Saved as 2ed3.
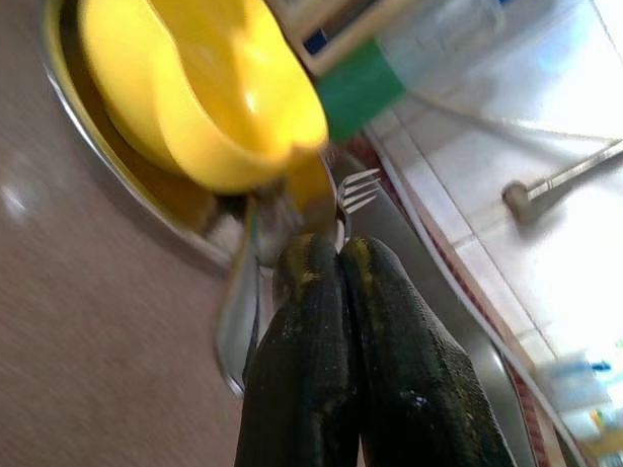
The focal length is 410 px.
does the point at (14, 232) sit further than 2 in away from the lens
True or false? True
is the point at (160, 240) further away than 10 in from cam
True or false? False
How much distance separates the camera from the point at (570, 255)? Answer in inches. The point at (570, 255) sits about 21.9 in away.
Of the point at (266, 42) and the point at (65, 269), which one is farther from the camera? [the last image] That would be the point at (266, 42).
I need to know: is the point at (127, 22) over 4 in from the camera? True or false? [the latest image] True
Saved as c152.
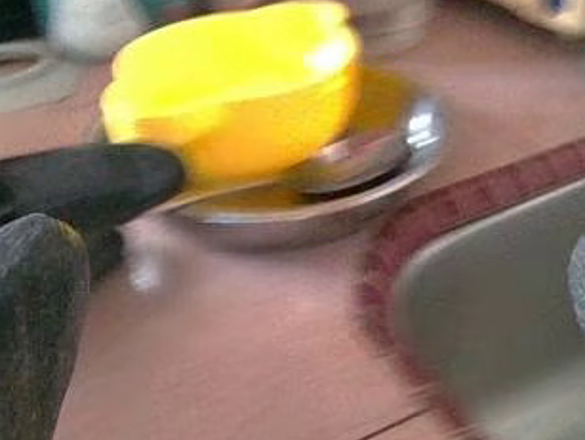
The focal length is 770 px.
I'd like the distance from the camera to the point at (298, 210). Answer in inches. Around 12.0 in.
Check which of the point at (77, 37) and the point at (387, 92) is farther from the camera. The point at (77, 37).
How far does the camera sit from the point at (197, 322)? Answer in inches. Estimated at 11.1 in.
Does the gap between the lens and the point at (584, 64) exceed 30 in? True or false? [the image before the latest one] False
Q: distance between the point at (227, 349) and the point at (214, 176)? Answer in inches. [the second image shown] Somewhere around 3.3 in.
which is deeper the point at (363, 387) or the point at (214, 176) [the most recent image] The point at (214, 176) is the more distant one.
